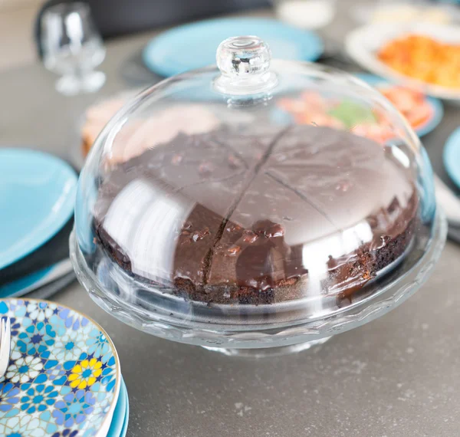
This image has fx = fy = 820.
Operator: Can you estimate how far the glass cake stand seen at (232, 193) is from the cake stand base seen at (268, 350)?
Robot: approx 5.9 inches
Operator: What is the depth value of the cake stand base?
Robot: Maybe 28.6 inches.
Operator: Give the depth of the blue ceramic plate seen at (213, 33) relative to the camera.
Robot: Looks like 53.3 inches.
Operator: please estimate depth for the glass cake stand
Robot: 26.7 inches, roughly.
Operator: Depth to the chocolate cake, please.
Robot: That's 26.0 inches.
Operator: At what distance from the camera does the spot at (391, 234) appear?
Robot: Around 27.3 inches.
